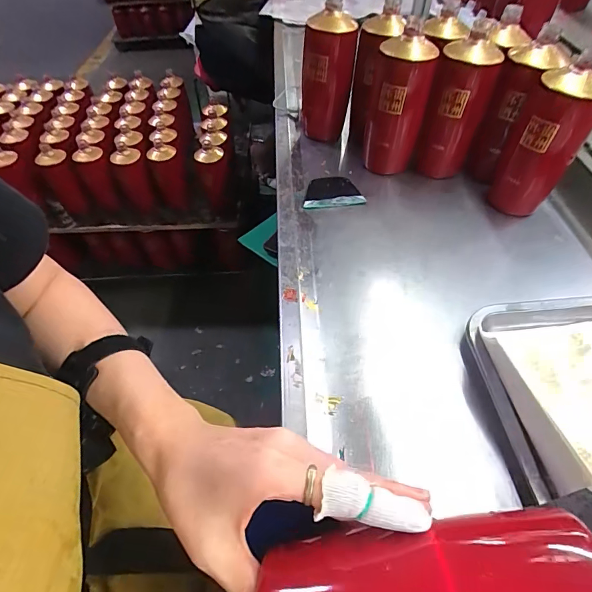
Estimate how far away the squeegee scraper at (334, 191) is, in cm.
58.2
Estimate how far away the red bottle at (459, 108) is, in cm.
59.2
